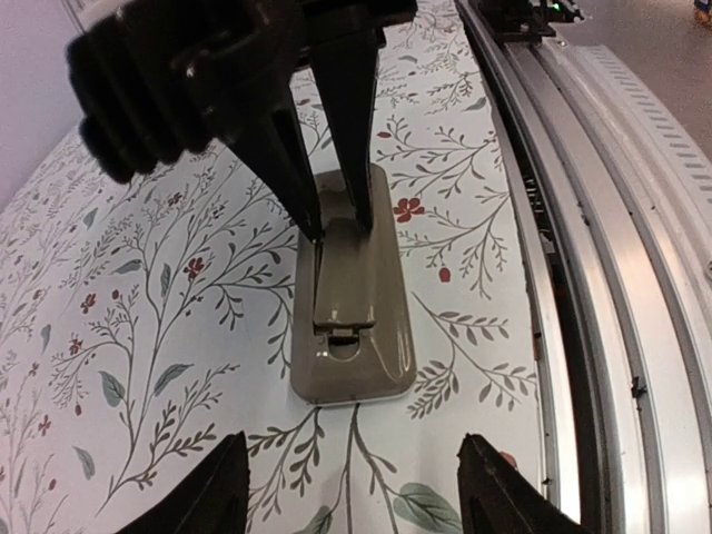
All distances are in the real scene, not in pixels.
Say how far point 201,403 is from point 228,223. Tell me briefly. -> 11.9 centimetres
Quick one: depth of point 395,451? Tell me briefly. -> The camera is 12.9 centimetres from point 395,451.
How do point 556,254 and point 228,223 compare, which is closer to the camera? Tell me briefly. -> Point 556,254, it seems.
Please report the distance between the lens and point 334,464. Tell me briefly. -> 13.1 centimetres or so.
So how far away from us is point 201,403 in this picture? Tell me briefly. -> Depth: 15.9 centimetres.
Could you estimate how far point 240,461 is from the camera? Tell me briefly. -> Looks like 8.8 centimetres.
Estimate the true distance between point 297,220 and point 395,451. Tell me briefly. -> About 9.8 centimetres apart.
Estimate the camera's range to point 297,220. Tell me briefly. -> Its depth is about 15.1 centimetres.
